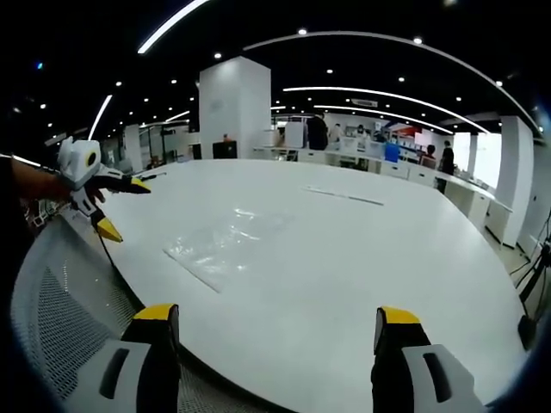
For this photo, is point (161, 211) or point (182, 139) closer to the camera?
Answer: Point (161, 211)
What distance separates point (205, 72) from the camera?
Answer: Around 219 cm
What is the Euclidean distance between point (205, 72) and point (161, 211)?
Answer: Around 318 cm
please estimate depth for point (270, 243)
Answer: Around 34 cm
